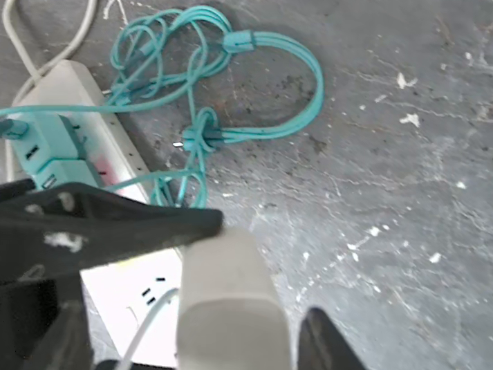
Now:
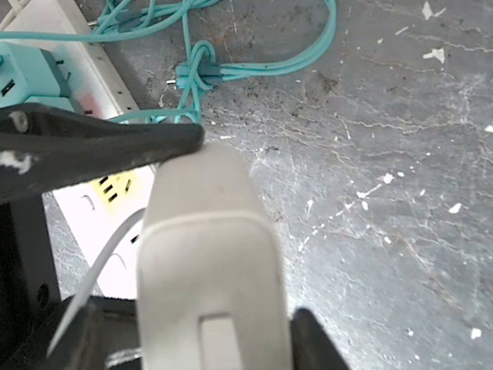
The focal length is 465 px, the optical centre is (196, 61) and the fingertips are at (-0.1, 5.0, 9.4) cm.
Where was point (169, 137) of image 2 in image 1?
[194, 222]
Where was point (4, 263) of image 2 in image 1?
[46, 323]
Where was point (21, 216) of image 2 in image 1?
[62, 283]
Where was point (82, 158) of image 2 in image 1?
[123, 239]
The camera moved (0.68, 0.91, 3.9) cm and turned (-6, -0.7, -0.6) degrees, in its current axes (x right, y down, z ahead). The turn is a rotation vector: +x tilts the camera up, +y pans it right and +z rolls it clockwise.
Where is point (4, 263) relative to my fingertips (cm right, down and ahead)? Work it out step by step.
In image 1: (46, 323)
Lens distortion: small
Without the rotation = (46, 323) rotated by (6, 0.7, 0.6) degrees = (57, 260)
Parallax in x = 57 - 4 = 53 px
Pixels from centre = 57 - 196 = -139 px
Depth = (focal length * move right - pixels from centre * move ahead) / parallax = (465 * 0.68 - (-139) * 3.9) / 53 = (316.2 - (-542.1)) / 53 = 858.3 / 53 = 16.2 cm
Right of the camera ≈ -6.7 cm
Down from the camera ≈ 6.6 cm
From the fingertips = (right, down, depth) - fingertips = (-6.7, 6.6, 16.2) - (-0.1, 5.0, 9.4) = (-6.6, 1.6, 6.8) cm
Between the fingers? no
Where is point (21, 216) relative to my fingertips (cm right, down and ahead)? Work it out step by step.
In image 1: (62, 283)
Lens distortion: small
Without the rotation = (62, 283) rotated by (6, 0.7, 0.6) degrees = (72, 224)
Parallax in x = 72 - 21 = 51 px
Pixels from centre = 72 - 196 = -124 px
Depth = (focal length * move right - pixels from centre * move ahead) / parallax = (465 * 0.68 - (-124) * 3.9) / 51 = (316.2 - (-483.6)) / 51 = 799.8 / 51 = 15.7 cm
Right of the camera ≈ -5.9 cm
Down from the camera ≈ 4.9 cm
From the fingertips = (right, down, depth) - fingertips = (-5.9, 4.9, 15.7) - (-0.1, 5.0, 9.4) = (-5.8, -0.1, 6.3) cm
Between the fingers? no
